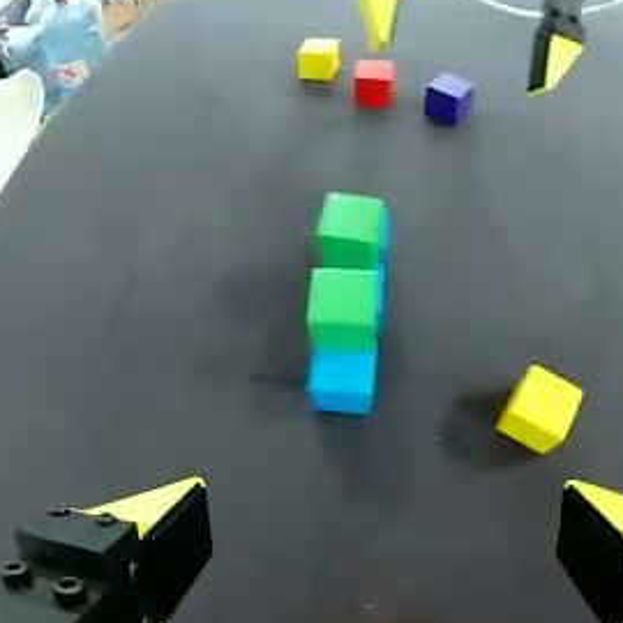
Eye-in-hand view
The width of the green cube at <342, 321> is 3.1 cm.
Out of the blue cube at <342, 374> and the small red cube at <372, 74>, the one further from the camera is the small red cube.
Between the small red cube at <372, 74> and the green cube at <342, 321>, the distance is 24.8 cm.
